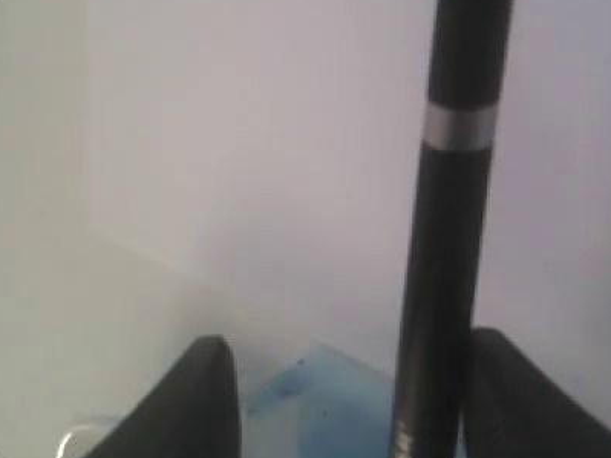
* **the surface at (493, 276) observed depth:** 14.5 cm.
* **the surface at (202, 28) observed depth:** 18.5 cm.
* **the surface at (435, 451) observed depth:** 11.8 cm.
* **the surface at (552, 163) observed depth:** 13.2 cm.
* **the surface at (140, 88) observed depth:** 20.7 cm.
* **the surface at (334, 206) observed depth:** 16.8 cm.
